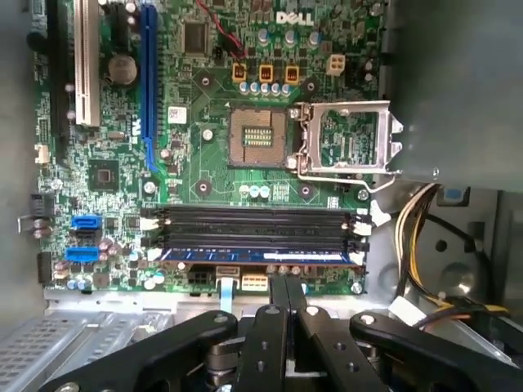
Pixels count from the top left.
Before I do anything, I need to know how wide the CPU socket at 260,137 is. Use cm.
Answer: 3.9 centimetres.
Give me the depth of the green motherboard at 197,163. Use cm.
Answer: 23.4 centimetres.
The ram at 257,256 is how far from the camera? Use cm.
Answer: 22.4 centimetres.
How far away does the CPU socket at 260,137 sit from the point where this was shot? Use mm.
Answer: 233 millimetres.
